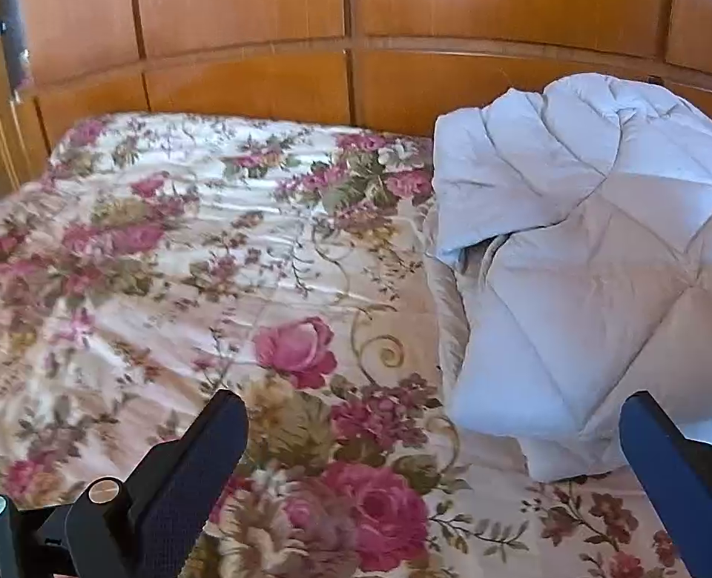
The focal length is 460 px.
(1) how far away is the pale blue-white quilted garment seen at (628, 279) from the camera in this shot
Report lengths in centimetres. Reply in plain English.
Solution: The camera is 18.6 cm from the pale blue-white quilted garment seen at (628, 279).
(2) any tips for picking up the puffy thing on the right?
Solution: Pinch a folded edge and lift slowly.
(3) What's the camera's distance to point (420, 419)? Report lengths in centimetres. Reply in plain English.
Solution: Approximately 25.8 cm.
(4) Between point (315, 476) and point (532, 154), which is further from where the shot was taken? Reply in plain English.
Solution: The farther one is point (532, 154).
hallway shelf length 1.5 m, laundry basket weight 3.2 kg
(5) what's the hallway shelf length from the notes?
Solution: 1.5 m
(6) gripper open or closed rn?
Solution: It's open, with the two fingers well apart.
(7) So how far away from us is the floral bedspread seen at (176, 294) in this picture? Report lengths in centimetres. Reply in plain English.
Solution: Roughly 37.1 cm from the viewpoint.
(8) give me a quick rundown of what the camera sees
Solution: A bed covered with a floral sheet in pink, green and cream, with a wooden panelled headboard behind it. A puffy white quilted item is folded up on the right side. Two dark gripper fingers show at the bottom of the frame.
